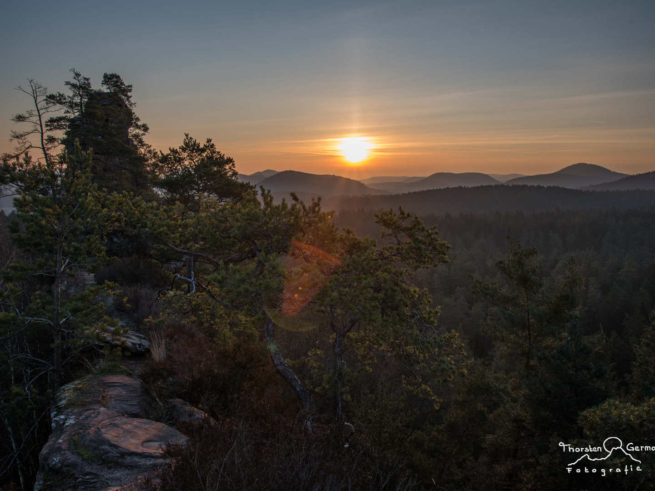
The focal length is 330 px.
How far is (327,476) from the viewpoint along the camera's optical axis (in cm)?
377

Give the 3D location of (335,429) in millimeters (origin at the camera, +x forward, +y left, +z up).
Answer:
(5325, -115, -3007)

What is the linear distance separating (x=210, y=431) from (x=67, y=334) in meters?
5.04

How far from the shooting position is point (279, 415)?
249 inches

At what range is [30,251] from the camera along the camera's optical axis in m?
6.49

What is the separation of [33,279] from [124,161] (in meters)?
14.5

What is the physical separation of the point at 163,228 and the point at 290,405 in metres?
5.24

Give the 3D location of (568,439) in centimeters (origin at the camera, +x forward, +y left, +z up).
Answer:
(985, -708, -573)

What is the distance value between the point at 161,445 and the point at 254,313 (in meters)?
2.78

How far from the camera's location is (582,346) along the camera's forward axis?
1048 centimetres

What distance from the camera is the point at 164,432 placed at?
16.6 feet

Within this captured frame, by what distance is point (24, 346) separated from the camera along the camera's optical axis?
346 inches

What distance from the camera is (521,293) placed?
14.8 m

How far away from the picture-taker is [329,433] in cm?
517

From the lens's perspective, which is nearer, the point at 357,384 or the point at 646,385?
the point at 646,385

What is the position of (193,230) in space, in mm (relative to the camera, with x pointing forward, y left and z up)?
(7359, 3056, 333)

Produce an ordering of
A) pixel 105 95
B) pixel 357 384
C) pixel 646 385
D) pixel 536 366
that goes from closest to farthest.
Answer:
pixel 646 385
pixel 536 366
pixel 357 384
pixel 105 95

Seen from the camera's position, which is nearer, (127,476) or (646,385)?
(127,476)

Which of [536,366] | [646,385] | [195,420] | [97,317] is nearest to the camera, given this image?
[195,420]

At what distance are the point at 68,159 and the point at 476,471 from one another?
52.4 ft

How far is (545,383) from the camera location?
35.5ft

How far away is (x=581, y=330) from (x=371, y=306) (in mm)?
11020

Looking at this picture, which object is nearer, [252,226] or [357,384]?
[252,226]
